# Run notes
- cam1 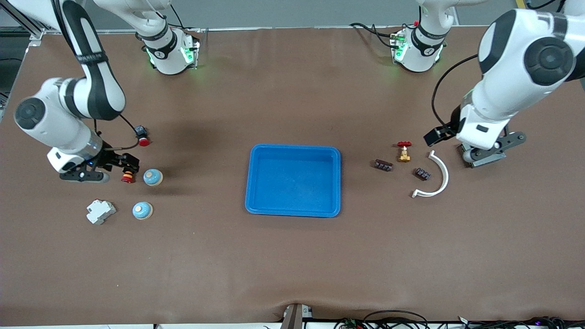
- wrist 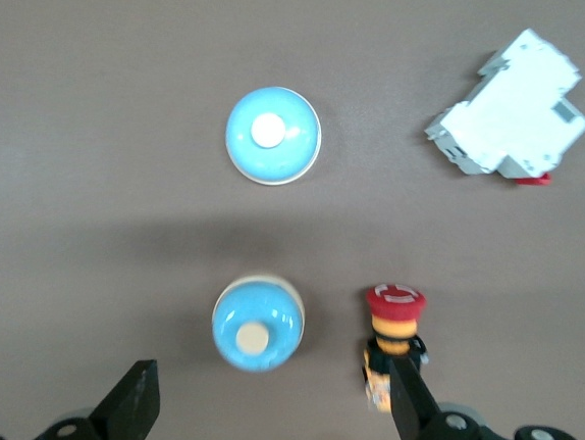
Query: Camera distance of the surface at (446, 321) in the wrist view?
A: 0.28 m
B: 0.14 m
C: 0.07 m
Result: A
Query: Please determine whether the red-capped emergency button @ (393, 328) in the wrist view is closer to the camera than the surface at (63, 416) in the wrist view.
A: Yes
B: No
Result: A
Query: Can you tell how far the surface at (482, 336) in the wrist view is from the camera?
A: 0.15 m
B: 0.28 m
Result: B
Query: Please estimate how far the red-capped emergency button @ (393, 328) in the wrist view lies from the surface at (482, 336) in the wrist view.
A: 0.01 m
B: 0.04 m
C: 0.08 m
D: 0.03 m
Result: C
